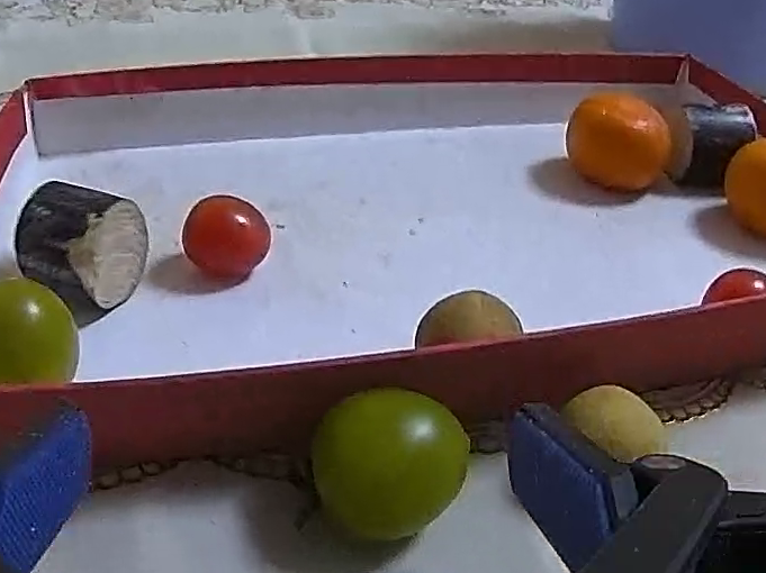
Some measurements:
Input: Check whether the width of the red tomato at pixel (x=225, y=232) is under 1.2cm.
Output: Nope
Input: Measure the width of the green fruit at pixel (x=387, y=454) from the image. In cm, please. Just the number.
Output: 3
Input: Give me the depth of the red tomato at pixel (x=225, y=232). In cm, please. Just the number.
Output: 26
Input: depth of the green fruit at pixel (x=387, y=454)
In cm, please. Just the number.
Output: 17
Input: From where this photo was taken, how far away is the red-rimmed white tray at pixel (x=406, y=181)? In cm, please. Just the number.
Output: 32
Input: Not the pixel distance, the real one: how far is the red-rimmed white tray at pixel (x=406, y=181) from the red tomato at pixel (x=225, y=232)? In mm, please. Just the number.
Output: 95
